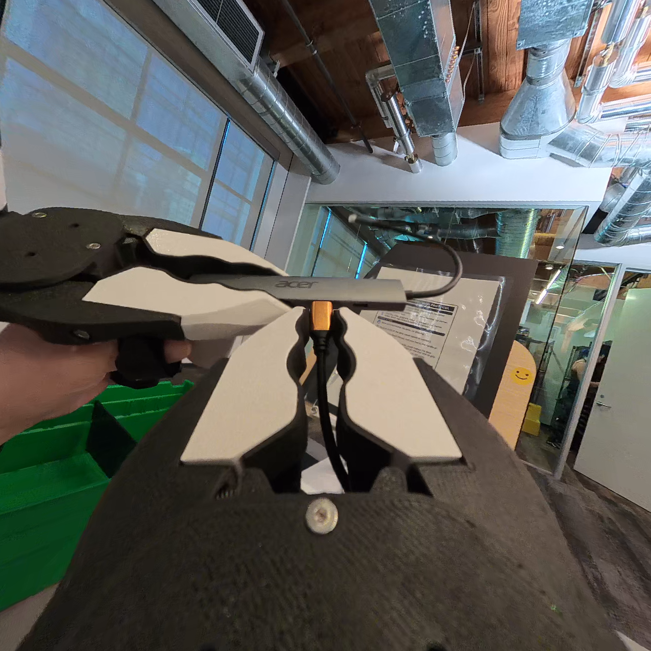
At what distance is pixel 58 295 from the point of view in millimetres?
114

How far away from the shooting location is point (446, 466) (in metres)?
0.063

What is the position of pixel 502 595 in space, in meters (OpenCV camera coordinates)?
(0.027, 0.041, 0.041)

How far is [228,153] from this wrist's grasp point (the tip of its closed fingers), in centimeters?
364.2

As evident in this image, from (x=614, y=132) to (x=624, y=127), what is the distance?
0.180 feet

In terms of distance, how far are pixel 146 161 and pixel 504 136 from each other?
3.084 metres

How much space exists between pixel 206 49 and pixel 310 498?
297.2 cm

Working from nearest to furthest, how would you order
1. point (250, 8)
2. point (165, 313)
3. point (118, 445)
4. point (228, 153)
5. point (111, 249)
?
point (165, 313)
point (111, 249)
point (118, 445)
point (250, 8)
point (228, 153)

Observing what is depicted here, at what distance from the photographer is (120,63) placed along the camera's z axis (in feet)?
7.066

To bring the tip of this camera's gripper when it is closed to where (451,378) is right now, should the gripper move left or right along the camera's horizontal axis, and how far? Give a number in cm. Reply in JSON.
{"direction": "right", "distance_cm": 18.8}

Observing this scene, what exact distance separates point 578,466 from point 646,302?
2122mm

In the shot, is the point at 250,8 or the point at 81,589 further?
the point at 250,8

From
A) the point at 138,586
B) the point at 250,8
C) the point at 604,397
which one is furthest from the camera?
the point at 604,397

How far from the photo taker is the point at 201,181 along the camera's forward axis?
2.891m

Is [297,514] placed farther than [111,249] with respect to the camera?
No

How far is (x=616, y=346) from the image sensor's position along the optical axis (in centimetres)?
335.9

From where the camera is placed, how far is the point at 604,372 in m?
3.419

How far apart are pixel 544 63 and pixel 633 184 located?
3.968ft

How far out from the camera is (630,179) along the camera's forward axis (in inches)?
89.76

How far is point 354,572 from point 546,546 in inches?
1.42

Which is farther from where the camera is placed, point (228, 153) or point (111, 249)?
point (228, 153)

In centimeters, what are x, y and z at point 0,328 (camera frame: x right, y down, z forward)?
(-227.2, 2.3, 191.1)

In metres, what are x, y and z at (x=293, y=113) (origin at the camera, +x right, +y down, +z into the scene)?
(-0.313, -2.052, 2.643)

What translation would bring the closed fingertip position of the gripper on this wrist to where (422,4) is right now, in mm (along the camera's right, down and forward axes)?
(520, -1704, 1313)

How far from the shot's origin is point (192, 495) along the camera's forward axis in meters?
0.057

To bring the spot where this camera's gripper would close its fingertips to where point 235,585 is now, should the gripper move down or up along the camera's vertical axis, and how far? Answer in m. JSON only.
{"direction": "down", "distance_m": 0.047}

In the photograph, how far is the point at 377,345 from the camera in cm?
10.1
